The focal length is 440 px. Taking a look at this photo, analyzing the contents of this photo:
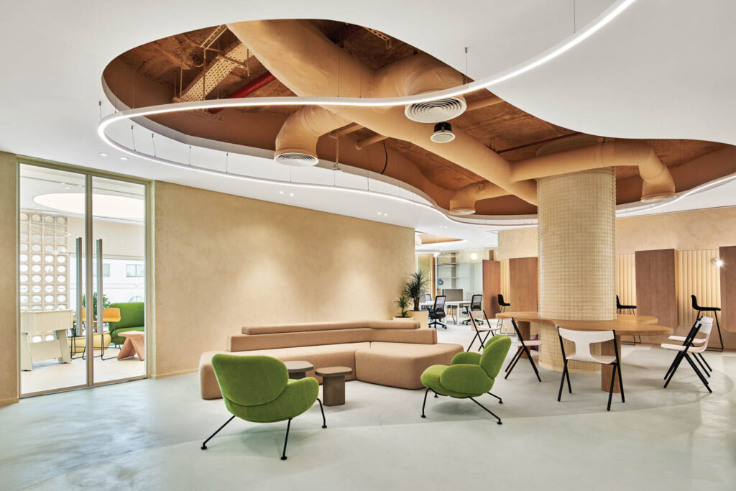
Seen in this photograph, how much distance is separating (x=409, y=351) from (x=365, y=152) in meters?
3.55

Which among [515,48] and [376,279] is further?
[376,279]

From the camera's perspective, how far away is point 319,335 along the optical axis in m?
7.00

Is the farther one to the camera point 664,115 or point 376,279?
point 376,279

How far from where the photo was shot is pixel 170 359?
7.30 meters

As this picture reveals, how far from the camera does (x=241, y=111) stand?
20.9 feet

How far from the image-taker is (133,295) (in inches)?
279

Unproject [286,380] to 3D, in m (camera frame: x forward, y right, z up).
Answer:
(3.91, -0.72, -1.19)

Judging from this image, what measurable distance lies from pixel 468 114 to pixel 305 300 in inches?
209

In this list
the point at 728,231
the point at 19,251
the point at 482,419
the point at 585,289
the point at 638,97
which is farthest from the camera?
the point at 728,231

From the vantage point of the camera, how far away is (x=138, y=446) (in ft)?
13.3

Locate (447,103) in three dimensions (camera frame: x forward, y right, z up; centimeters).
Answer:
(379, 68, 121)

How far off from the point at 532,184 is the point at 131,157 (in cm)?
684

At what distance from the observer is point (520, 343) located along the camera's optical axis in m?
6.97

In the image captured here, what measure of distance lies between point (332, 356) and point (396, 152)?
4.25 metres

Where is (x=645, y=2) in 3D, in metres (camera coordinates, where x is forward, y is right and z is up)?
(2.59, 1.61, 1.42)

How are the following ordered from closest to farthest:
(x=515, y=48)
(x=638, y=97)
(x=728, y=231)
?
1. (x=515, y=48)
2. (x=638, y=97)
3. (x=728, y=231)

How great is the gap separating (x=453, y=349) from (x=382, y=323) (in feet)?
4.30

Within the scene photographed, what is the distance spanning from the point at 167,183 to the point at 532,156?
6.72m

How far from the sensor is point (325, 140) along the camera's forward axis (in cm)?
717

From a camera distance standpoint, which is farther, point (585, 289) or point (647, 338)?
point (647, 338)

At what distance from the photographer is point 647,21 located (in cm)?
278

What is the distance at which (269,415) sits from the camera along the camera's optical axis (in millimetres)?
3904
